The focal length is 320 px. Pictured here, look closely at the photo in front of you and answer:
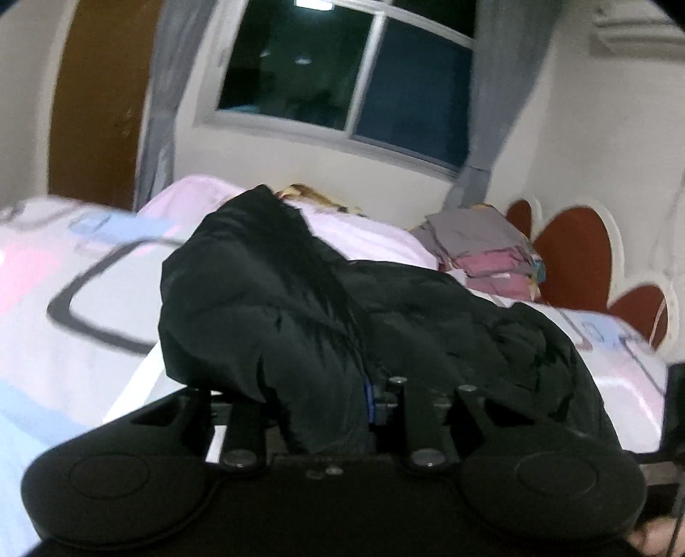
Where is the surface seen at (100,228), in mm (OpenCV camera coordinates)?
(-415, -104, 432)

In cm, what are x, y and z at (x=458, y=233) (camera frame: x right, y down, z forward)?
(58.4, -26.4, 145.8)

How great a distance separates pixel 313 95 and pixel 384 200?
0.727m

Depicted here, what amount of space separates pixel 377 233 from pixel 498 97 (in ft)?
4.545

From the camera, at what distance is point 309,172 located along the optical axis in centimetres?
167.3

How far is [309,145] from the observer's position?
1.606 m

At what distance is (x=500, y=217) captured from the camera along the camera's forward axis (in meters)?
1.536

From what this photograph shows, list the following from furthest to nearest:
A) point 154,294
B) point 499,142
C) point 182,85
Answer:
point 499,142 > point 182,85 > point 154,294

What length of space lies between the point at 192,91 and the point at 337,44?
841 mm

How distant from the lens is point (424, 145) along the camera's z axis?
1.669 metres

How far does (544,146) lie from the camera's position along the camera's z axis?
1.508m

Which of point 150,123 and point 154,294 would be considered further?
point 150,123

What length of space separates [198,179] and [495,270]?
1248mm

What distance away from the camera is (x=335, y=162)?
5.446 feet

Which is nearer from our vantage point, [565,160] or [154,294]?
[154,294]

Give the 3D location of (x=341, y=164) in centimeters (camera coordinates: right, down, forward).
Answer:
(1.6, -68.5, 166.9)

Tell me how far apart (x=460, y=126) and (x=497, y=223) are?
657 millimetres

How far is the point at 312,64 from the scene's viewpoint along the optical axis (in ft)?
4.653

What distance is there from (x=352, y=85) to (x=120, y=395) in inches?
70.03

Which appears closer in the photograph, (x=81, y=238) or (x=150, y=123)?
(x=81, y=238)

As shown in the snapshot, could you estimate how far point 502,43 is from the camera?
4.066 ft

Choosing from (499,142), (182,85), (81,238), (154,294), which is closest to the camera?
(154,294)

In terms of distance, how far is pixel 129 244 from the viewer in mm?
414
